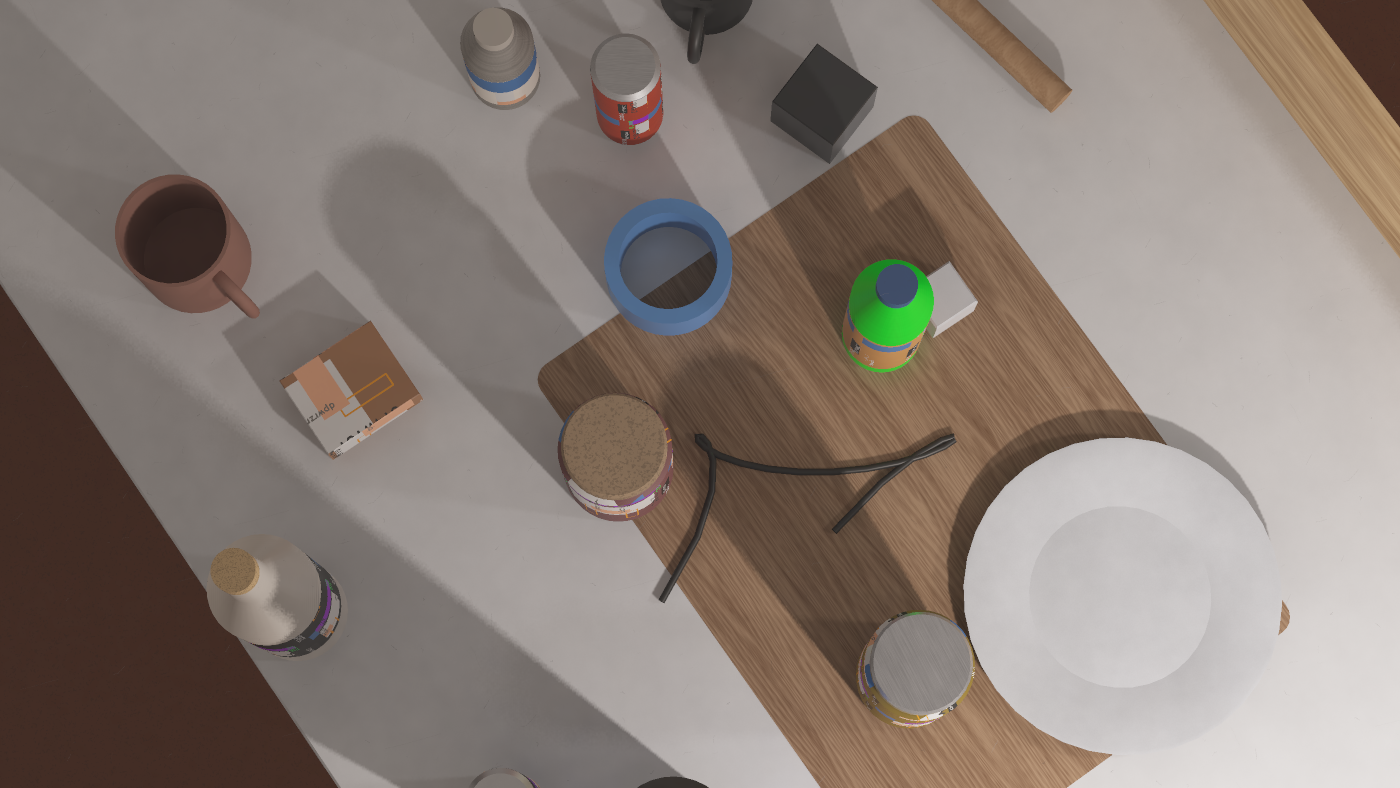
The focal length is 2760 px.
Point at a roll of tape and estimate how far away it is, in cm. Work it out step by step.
Location: (648, 222)
Opposite edges: (668, 198), (668, 335)
Apparent span = 335 - 198 = 137 px
True span ~ 10.6 cm
Depth = focal length * true span / apparent span = 2760 * 10.6 / 137 = 213.5 cm
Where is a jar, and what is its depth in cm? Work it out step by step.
Location: (915, 669)
Opposite edges: (876, 630), (954, 708)
Apparent span = sqrt((954 - 876)**2 + (708 - 630)**2) = 110 px
True span ~ 7.8 cm
Depth = focal length * true span / apparent span = 2760 * 7.8 / 110 = 195.7 cm
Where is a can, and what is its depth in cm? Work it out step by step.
Location: (627, 88)
Opposite edges: (593, 91), (661, 86)
Apparent span = sqrt((661 - 593)**2 + (91 - 86)**2) = 68 px
True span ~ 5.1 cm
Depth = focal length * true span / apparent span = 2760 * 5.1 / 68 = 207.0 cm
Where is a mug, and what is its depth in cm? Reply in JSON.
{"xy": [704, 19], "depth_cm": 217.0}
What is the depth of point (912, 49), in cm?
220.7
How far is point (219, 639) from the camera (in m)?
2.99
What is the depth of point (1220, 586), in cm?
212.7
